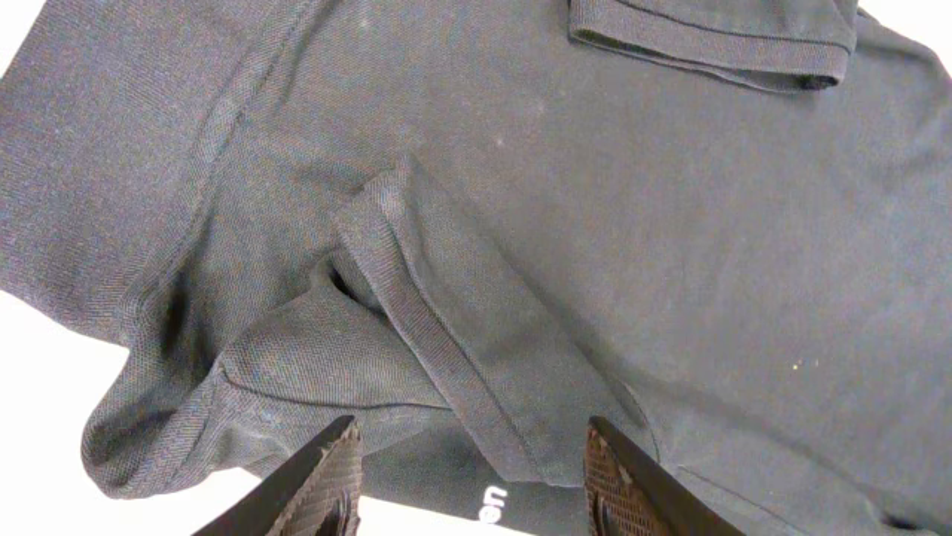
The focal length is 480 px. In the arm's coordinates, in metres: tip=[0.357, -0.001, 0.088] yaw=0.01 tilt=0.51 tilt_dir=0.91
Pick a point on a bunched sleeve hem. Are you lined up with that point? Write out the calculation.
Bunched sleeve hem: at (433, 319)
Spot straight below the gripper: (402, 354)
Offset right in the image ≈ 0.014 m
Offset up in the image ≈ 0.010 m
Image right, in the arm's axes = (cos(yaw), sin(yaw)) = (cos(0.01), sin(0.01)) = (1.000, 0.010)
Image up, in the arm's axes = (-sin(yaw), cos(yaw)) = (-0.010, 1.000)
Move = offset right × image right + offset up × image up = 0.014 × (1.000, 0.010) + 0.010 × (-0.010, 1.000) = (0.014, 0.010) m
Goal = tip + move = (0.357, -0.001) + (0.014, 0.010) = (0.371, 0.009) m
Length of the move = √(0.014² + 0.010²) = 0.017 m
Lined up (within 0.02 m)? 0.017 < 0.02, so yes
